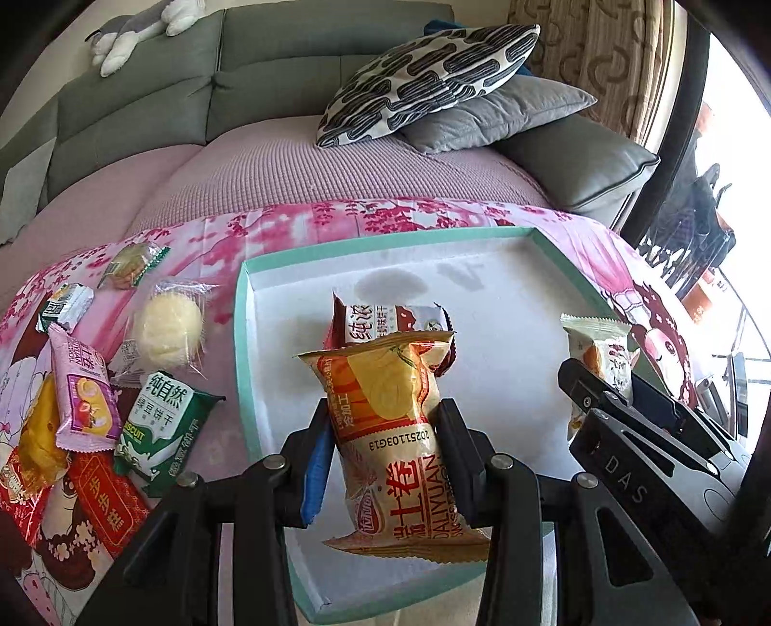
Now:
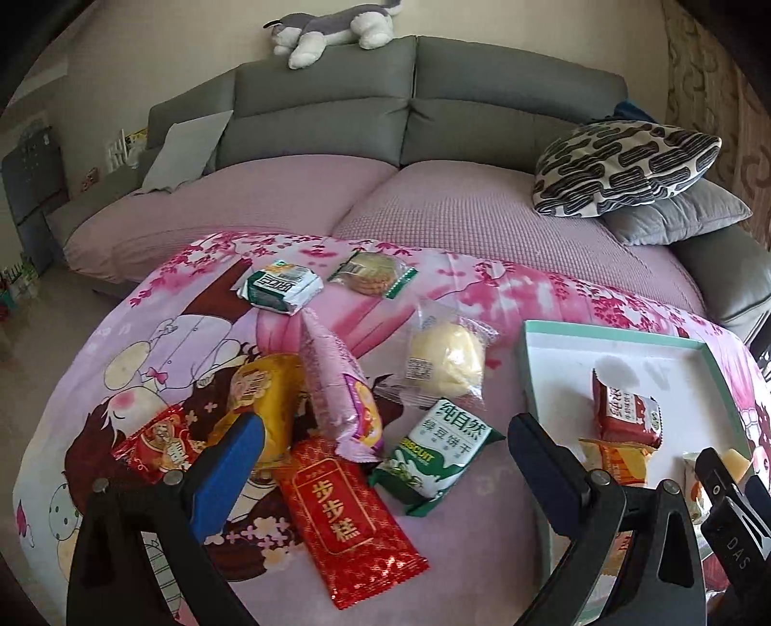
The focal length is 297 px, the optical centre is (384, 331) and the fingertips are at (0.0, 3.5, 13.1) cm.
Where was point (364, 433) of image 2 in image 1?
[85, 424]
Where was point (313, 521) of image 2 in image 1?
[98, 517]
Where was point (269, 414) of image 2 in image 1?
[40, 429]
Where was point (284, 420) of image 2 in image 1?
[51, 430]
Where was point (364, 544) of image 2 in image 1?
[129, 531]
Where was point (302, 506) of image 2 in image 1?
[89, 506]
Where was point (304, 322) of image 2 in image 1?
[50, 339]
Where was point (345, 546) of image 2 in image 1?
[119, 535]
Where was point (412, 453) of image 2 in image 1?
[130, 434]
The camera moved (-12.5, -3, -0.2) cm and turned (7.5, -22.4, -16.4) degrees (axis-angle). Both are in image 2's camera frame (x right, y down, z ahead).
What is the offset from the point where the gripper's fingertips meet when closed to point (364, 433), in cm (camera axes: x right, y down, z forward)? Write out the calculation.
Same point in image 1: (85, 424)
Lens distortion: too large to triangulate
Depth by eye ≈ 15.5 cm
Right of the camera ≈ -1.1 cm
Down from the camera ≈ 5.6 cm
Offset = (right, down, depth) - fingertips = (-1.1, 5.6, 15.5) - (0.0, 3.5, 13.1) = (-1.1, 2.1, 2.4) cm
Would closing now pinch that exact spot? no
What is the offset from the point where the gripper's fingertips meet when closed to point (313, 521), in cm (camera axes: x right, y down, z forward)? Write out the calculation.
Same point in image 1: (98, 517)
Lens distortion: too large to triangulate
Depth by eye ≈ 14.7 cm
Right of the camera ≈ -4.2 cm
Down from the camera ≈ 11.3 cm
Offset = (right, down, depth) - fingertips = (-4.2, 11.3, 14.7) - (0.0, 3.5, 13.1) = (-4.2, 7.8, 1.6) cm
Would closing now pinch that exact spot? no
